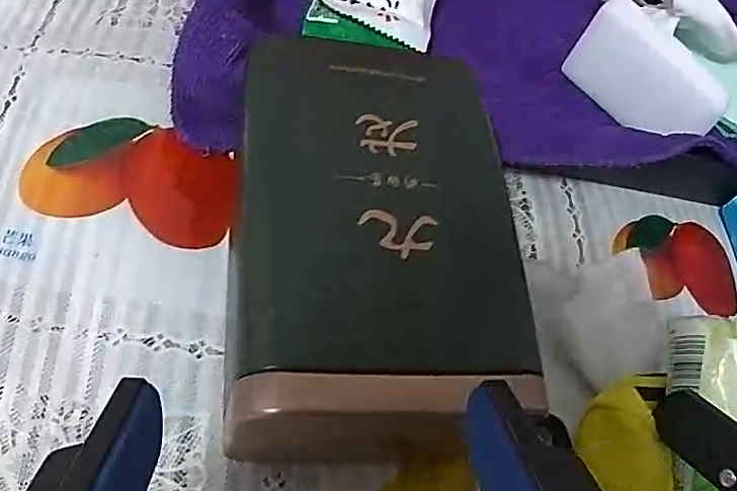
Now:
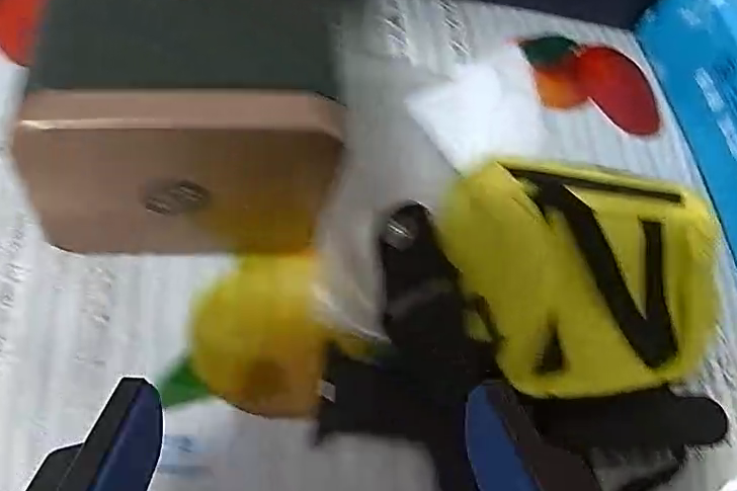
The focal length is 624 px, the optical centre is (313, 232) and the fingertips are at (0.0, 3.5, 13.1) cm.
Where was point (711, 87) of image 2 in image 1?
out of view
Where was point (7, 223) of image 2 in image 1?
[170, 426]
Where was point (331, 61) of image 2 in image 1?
[535, 334]
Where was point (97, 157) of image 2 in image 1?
[322, 433]
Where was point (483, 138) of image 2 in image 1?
[609, 348]
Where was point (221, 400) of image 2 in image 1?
out of view
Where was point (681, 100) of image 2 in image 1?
out of view
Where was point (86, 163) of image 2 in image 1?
[308, 435]
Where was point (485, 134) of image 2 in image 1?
[611, 344]
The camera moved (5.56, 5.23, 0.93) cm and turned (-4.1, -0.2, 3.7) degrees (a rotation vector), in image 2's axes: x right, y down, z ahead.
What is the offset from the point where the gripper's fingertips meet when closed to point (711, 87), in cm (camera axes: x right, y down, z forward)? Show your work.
Same point in image 1: out of view, so can't triangulate
Estimated depth ≈ 22.2 cm
Right of the camera ≈ 17.0 cm
Down from the camera ≈ -6.2 cm
From the fingertips = (right, down, depth) − fingertips = (17.0, -6.2, 22.2) − (0.0, 3.5, 13.1) = (17.0, -9.7, 9.1) cm
Between the fingers? no
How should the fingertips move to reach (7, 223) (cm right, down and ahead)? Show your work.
Same point in image 1: (170, 426)
Lens distortion: too large to triangulate
Estimated depth ≈ 17.7 cm
Right of the camera ≈ -9.5 cm
Down from the camera ≈ -0.3 cm
From the fingertips = (right, down, depth) − fingertips = (-9.5, -0.3, 17.7) − (0.0, 3.5, 13.1) = (-9.5, -3.8, 4.6) cm
Between the fingers? no
